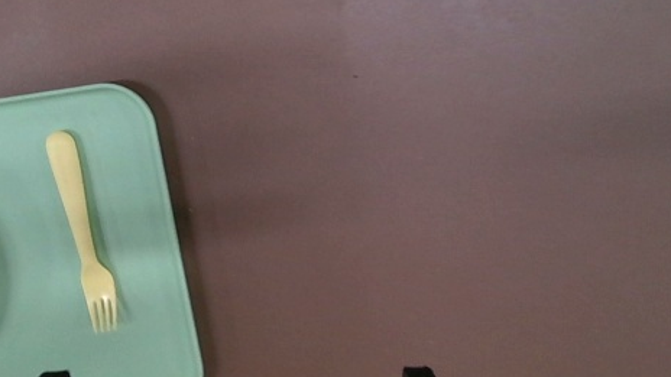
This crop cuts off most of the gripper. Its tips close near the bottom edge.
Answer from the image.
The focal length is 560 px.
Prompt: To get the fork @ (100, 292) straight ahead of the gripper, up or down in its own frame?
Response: Down.

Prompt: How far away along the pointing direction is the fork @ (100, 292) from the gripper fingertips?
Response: 10.6 inches.

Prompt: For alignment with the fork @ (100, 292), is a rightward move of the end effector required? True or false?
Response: false

